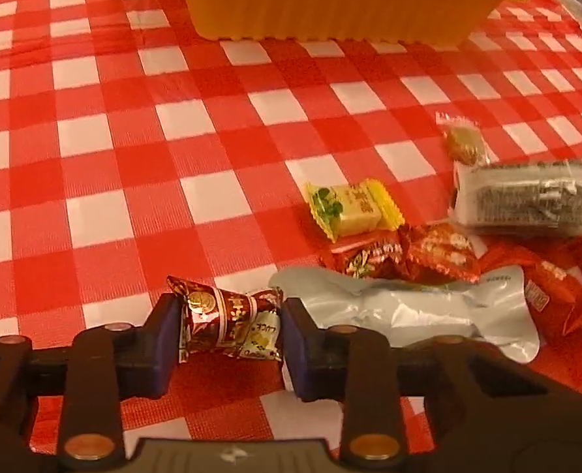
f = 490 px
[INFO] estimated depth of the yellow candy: 0.219 m.
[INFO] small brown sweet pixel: <465, 143>
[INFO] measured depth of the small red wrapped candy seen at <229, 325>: 0.145 m.
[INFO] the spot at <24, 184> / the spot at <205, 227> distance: 0.090 m.
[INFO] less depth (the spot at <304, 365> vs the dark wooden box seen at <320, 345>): Dark wooden box not visible.
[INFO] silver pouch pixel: <415, 319>
